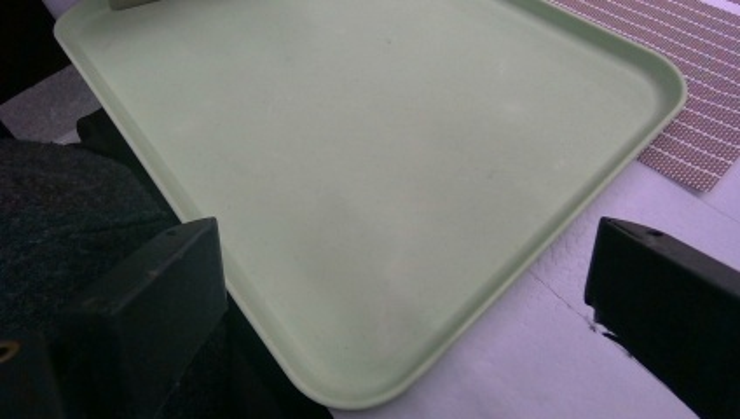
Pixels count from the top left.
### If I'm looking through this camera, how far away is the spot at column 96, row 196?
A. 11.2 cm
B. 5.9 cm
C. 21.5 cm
C. 21.5 cm

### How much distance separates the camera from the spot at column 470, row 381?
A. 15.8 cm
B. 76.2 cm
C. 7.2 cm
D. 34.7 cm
A. 15.8 cm

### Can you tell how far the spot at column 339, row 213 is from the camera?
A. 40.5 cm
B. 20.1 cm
B. 20.1 cm

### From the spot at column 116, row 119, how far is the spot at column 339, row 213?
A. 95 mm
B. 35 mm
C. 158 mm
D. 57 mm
C. 158 mm

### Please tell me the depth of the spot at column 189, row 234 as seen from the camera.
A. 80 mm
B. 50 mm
A. 80 mm

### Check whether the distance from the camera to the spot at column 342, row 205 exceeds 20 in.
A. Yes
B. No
B. No

